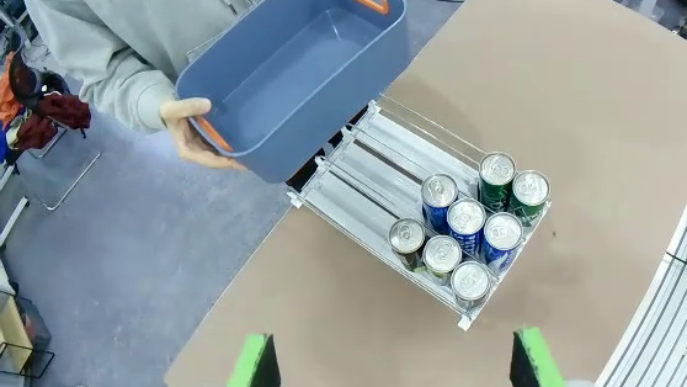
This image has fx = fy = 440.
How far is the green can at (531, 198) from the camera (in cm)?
60.8
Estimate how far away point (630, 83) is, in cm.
77.5
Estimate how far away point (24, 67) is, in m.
1.611
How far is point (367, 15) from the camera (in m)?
0.644
